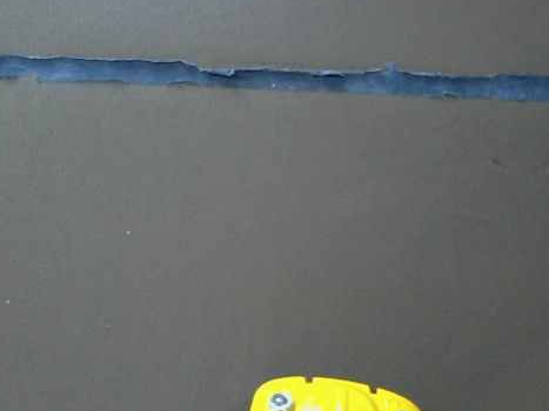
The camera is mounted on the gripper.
Camera distance of pixel <547, 25>?
A) 0.188 m B) 0.341 m C) 0.615 m
-> A
Quick one: depth of pixel <194, 89>?
A) 0.855 m B) 0.187 m C) 0.400 m
-> B
Let me know the depth of pixel <482, 153>.
A) 0.367 m B) 0.182 m
-> B
Pixel <404, 395> is how far from the camera?
A) 0.250 m B) 0.368 m C) 0.170 m
-> C
Based on this photo, what's the distance between pixel <176, 33> and pixel <194, 89>?
A) 0.036 m B) 0.022 m
-> B
how far is pixel <482, 153> from pixel <404, 395> in real life
A) 0.082 m B) 0.021 m C) 0.052 m D) 0.033 m
-> A
